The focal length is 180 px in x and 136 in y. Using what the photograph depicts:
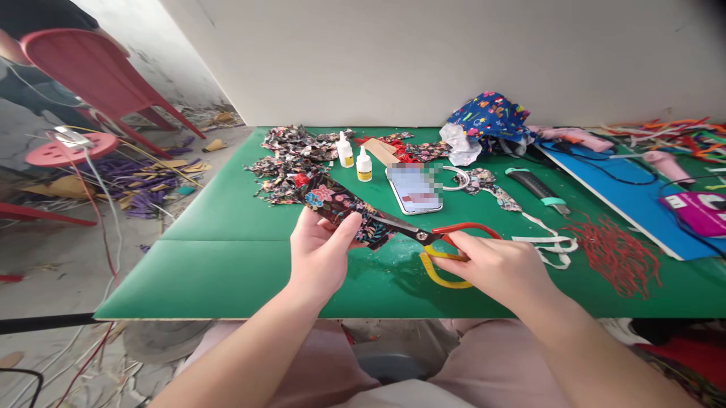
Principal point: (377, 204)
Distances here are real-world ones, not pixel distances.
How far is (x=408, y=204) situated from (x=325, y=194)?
197 millimetres

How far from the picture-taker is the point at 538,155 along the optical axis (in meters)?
0.452

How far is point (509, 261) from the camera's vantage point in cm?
14.8

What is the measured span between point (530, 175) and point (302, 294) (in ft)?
1.589

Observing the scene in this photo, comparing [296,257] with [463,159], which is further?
[463,159]

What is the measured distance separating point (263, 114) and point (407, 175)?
450mm

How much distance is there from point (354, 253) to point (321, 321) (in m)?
0.190

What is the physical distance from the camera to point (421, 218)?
319mm

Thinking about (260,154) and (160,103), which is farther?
(160,103)

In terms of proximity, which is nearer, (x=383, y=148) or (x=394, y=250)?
(x=394, y=250)

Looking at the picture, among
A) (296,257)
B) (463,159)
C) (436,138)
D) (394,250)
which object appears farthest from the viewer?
(436,138)

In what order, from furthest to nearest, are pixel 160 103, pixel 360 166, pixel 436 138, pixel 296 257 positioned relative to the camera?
pixel 160 103 > pixel 436 138 > pixel 360 166 > pixel 296 257

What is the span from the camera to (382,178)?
37.7 cm

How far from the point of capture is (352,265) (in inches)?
10.24

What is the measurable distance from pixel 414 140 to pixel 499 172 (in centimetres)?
23.0

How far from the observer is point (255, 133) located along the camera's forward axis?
1.577 ft

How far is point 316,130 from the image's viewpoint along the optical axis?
504mm

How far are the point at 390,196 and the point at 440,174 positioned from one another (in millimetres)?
136

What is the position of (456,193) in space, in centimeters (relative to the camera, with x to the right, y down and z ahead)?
(16.0, -2.9, 35.9)

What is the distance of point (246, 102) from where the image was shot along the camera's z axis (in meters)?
0.458

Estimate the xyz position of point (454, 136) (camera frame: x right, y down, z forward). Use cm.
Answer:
(19.0, -22.2, 43.4)

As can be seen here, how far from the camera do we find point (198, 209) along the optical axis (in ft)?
1.056

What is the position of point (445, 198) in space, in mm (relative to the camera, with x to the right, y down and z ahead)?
(134, -17, 350)
